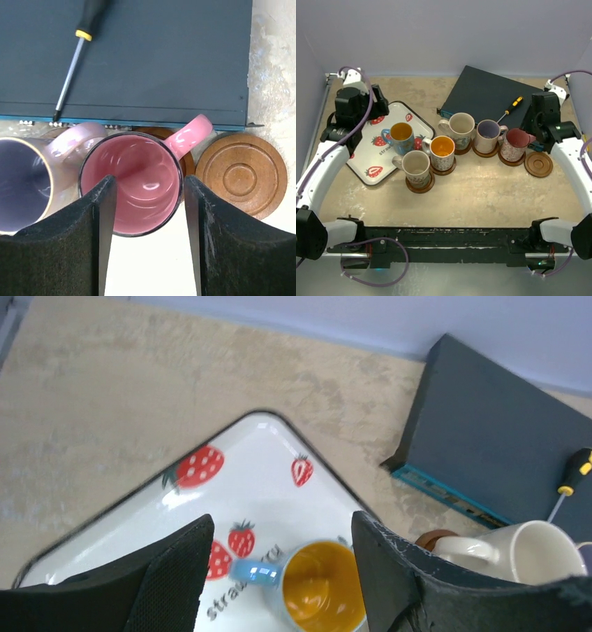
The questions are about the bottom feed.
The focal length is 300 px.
Along the tool axis, the blue cup at [323, 593] sits beyond the tool tip by 2 inches.
The remaining forward travel before the fingers are even with the white tray at [262, 495] is 6 inches.
Aligning the TCP with the blue cup at [323, 593] requires a shift to the right.
